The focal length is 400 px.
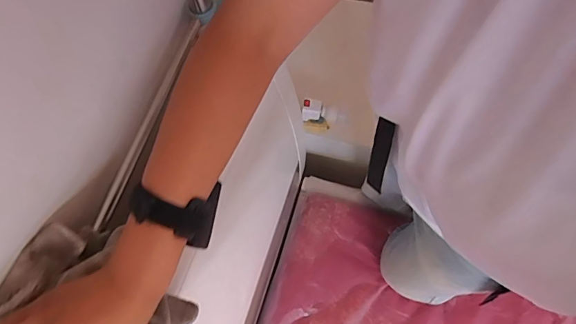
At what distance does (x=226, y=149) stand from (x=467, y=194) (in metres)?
0.191

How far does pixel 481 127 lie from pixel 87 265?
0.339 metres

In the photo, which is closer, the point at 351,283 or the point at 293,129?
the point at 351,283

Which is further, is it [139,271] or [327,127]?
[327,127]

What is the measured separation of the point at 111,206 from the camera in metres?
0.435

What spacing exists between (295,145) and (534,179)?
0.830 metres

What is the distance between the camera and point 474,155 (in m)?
0.250

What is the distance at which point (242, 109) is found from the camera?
34.1 cm

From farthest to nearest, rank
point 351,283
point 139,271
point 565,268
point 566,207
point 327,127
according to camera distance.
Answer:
point 327,127 → point 351,283 → point 139,271 → point 565,268 → point 566,207

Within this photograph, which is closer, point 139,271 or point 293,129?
point 139,271

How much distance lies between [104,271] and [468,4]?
1.108 ft

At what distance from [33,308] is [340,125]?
792mm

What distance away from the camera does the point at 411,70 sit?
0.263 m

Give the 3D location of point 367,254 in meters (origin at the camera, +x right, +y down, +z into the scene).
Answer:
(0.190, 0.221, 0.939)

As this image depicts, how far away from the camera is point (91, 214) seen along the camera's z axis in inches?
16.54

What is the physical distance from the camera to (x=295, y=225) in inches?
38.53

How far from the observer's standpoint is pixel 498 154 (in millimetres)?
233

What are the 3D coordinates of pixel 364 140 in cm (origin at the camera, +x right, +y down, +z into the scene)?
(19.4, -5.4, 100.4)

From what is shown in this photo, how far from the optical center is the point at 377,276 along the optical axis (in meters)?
0.921

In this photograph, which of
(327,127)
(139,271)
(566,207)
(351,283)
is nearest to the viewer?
(566,207)

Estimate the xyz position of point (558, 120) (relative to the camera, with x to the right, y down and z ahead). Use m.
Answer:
(0.134, -0.020, 0.196)

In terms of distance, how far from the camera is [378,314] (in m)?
0.886

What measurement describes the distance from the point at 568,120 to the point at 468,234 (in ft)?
0.431
